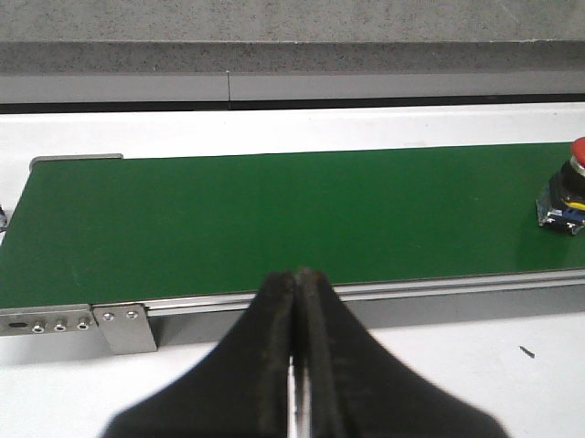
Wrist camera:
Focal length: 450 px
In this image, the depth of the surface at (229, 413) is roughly 58 mm.
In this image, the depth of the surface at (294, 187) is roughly 394 mm.
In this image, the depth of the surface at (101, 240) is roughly 345 mm.
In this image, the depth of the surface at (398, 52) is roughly 543 mm.
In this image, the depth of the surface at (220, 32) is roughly 522 mm.
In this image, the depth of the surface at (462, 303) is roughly 401 mm.
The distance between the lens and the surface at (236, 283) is 323 mm.
